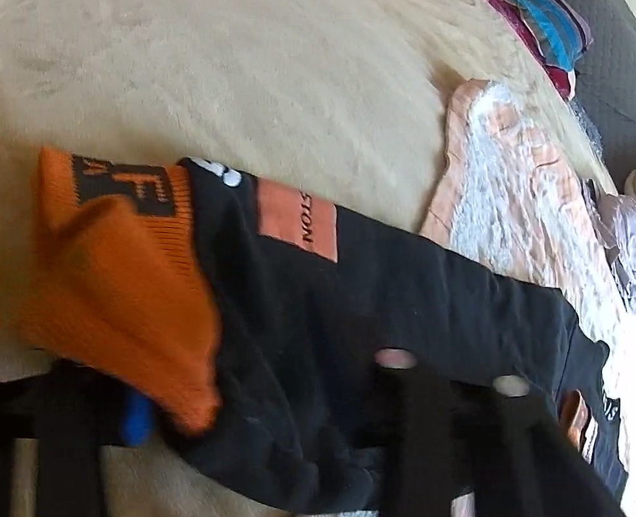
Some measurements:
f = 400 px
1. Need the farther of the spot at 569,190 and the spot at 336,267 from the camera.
the spot at 569,190
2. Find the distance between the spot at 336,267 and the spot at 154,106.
approximately 100 millimetres
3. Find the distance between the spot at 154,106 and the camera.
approximately 143 millimetres
